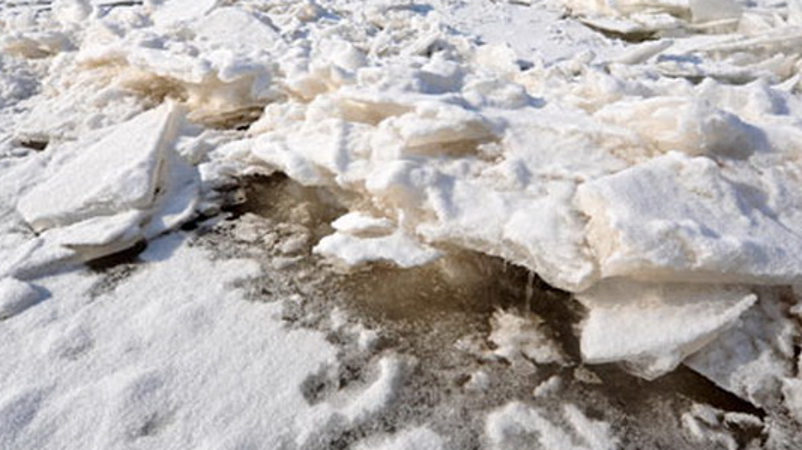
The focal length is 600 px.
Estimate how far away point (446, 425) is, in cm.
130.8
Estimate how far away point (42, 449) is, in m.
1.247
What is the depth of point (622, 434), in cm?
129.7
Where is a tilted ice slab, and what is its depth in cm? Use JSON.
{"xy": [116, 188], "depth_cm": 194.6}
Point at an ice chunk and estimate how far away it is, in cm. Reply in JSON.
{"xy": [694, 227], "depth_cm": 144.7}
